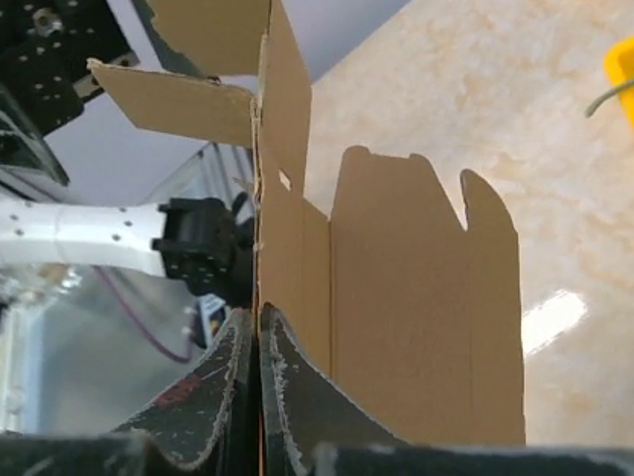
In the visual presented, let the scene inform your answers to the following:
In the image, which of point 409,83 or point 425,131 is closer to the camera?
point 425,131

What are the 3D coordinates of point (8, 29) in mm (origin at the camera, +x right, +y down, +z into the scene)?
(-169, -114, 314)

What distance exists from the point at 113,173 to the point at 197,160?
0.133 meters

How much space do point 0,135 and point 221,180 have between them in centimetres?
55.4

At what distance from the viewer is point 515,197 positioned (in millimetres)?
568

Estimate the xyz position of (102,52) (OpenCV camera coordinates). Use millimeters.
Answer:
(-126, -109, 343)

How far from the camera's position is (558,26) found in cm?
63.1

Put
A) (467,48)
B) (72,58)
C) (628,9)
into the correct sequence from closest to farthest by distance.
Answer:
(72,58) < (628,9) < (467,48)

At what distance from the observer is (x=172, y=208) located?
611 mm

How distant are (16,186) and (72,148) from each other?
10.3 cm

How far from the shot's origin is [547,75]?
61.0 cm

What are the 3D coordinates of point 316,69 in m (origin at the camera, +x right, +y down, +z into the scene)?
(-0.002, -0.251, 0.892)

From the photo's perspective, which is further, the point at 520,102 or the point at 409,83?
the point at 409,83

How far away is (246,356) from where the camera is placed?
10.9cm

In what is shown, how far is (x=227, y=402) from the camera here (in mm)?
87

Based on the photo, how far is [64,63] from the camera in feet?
1.082

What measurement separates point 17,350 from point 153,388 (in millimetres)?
394

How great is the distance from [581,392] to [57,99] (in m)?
0.416

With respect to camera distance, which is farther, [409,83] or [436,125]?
[409,83]

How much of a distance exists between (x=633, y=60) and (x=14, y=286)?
39.07 inches

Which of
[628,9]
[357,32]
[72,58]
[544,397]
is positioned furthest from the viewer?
[357,32]

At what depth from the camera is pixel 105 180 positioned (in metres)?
0.921

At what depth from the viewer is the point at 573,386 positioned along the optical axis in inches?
18.22
